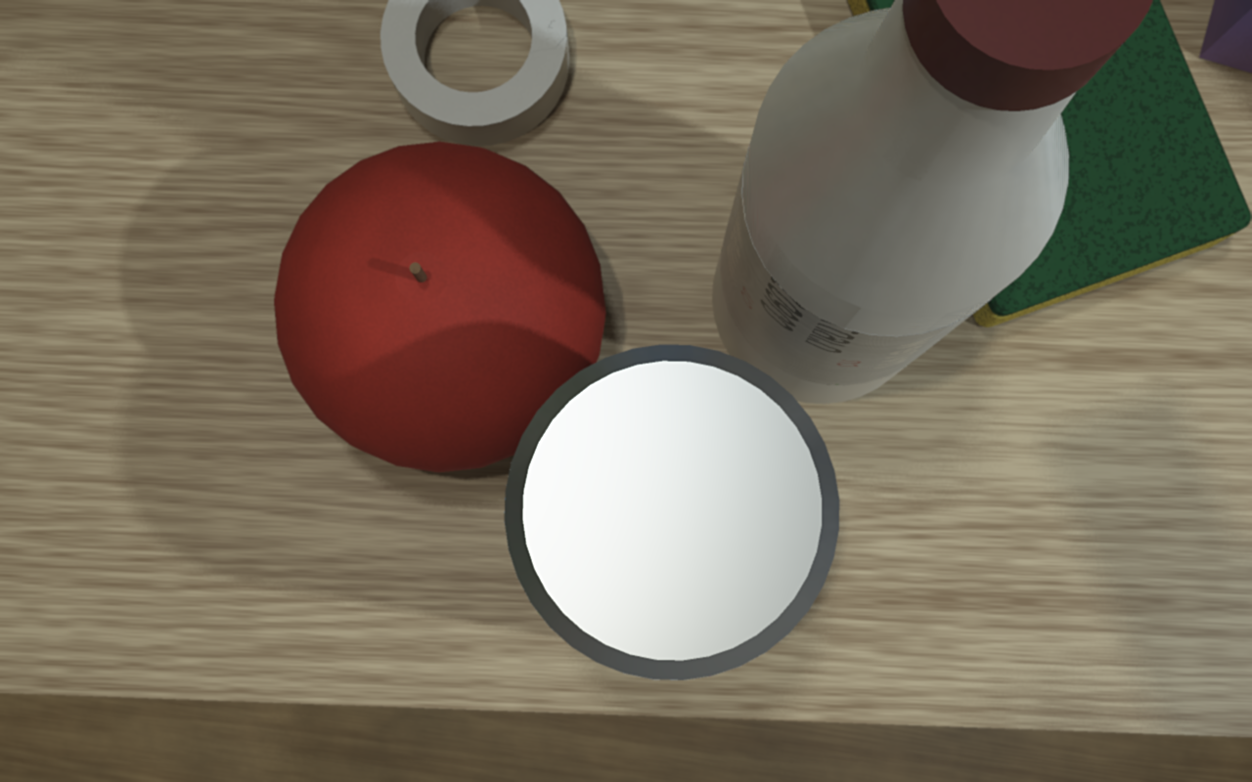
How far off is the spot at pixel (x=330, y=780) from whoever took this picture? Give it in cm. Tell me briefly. Estimated at 114.4 centimeters.
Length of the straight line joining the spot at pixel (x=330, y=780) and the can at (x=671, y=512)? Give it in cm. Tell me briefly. ~92.1 centimeters
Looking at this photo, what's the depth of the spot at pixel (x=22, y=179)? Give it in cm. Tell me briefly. Close to 42.8 centimeters.
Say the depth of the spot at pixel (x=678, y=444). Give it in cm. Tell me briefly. 29.6 centimeters.
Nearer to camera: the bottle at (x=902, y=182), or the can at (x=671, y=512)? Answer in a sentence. Pretty sure it's the bottle.
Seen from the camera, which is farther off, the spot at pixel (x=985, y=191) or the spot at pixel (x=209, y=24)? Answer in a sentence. The spot at pixel (x=209, y=24) is further away.
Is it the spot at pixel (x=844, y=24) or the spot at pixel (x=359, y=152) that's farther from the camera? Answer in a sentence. I think the spot at pixel (x=359, y=152).
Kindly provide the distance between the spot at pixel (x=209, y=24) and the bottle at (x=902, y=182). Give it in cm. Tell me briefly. Close to 25.8 centimeters.
